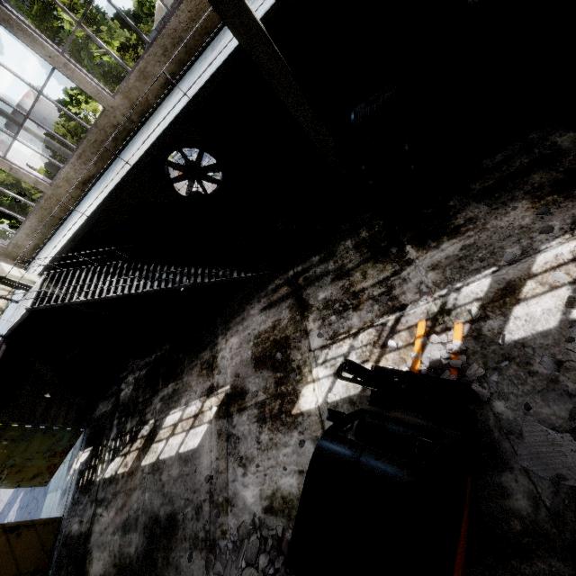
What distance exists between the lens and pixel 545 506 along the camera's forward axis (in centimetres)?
350

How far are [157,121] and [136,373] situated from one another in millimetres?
8666

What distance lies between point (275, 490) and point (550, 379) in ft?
16.5

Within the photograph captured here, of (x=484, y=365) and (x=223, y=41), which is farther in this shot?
(x=223, y=41)

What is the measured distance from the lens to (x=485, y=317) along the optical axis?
4707 mm

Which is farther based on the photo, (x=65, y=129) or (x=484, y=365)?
(x=65, y=129)

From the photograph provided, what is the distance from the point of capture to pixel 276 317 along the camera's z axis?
7.68 metres

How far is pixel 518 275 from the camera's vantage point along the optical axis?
4660 millimetres

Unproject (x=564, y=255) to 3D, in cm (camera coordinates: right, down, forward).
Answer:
(423, -50, 440)

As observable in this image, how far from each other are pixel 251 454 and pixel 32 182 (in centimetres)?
1118

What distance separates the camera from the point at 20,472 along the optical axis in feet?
36.0

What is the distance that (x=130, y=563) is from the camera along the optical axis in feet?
23.8

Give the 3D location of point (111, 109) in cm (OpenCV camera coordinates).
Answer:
(-514, -520, 838)

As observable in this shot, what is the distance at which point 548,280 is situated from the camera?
173 inches

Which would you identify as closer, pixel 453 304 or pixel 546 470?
pixel 546 470

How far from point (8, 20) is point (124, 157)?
341 cm

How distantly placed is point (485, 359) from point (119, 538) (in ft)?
33.5

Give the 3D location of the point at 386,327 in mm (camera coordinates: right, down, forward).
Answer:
(1944, 772, 5680)

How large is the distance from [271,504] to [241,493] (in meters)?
0.84

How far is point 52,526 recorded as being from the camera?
9820 mm

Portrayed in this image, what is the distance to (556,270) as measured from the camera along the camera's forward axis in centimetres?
439

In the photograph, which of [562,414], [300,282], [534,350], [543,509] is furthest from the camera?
[300,282]

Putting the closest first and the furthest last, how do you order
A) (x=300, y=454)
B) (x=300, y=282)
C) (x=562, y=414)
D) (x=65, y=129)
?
(x=562, y=414), (x=300, y=454), (x=300, y=282), (x=65, y=129)
